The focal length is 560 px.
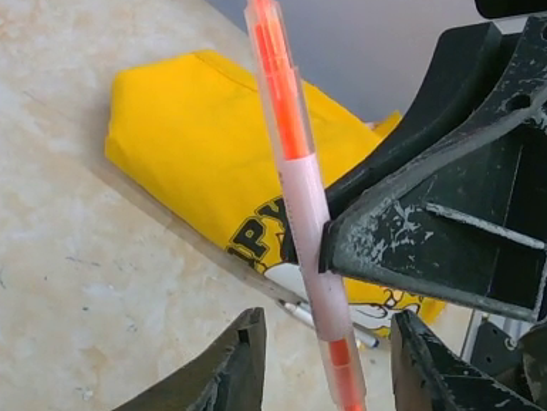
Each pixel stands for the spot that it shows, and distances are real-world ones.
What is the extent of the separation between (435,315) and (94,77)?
15.33 inches

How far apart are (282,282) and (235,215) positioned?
0.07 meters

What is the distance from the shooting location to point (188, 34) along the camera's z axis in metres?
0.64

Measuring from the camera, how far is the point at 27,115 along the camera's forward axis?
485mm

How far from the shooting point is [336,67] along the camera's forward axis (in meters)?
0.70

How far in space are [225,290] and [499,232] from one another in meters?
0.34

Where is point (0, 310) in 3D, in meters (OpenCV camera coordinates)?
(-0.182, 0.071, 0.385)

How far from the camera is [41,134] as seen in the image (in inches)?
18.93

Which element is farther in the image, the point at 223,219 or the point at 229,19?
the point at 229,19

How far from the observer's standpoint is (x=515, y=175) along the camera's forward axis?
0.574 ft

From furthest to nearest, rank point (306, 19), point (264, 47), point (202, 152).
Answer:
point (306, 19) > point (202, 152) > point (264, 47)

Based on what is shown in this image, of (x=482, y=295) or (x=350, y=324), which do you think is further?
(x=482, y=295)

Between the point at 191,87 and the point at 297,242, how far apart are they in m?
0.42

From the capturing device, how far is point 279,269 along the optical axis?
1.534 ft

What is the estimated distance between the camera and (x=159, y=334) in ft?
1.39

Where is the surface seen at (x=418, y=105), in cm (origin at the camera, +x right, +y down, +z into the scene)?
(5.1, -3.5, 19.3)

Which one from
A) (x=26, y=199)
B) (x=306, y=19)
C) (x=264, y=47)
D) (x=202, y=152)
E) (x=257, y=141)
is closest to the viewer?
(x=264, y=47)

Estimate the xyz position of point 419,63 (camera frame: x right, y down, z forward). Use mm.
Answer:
(173, -167, 656)

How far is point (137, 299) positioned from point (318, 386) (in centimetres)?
16.4

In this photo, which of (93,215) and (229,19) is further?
(229,19)

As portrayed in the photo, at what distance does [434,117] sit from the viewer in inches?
7.14

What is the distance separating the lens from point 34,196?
0.45m

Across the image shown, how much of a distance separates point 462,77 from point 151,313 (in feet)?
1.03
